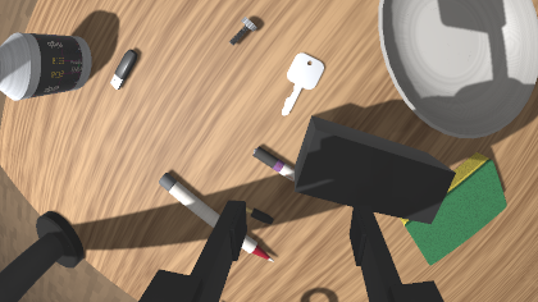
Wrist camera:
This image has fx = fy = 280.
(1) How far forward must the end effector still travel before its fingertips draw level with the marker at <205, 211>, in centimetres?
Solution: Roughly 8.6 centimetres.
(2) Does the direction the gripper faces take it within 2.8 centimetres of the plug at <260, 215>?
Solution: no
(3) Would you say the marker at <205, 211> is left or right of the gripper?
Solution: Left, no doubt.
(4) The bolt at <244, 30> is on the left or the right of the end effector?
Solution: My answer: left.
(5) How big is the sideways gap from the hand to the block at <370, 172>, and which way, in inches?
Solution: That's 2.0 inches to the right.
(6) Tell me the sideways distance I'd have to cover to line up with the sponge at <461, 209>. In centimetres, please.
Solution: About 16.0 centimetres to the right.
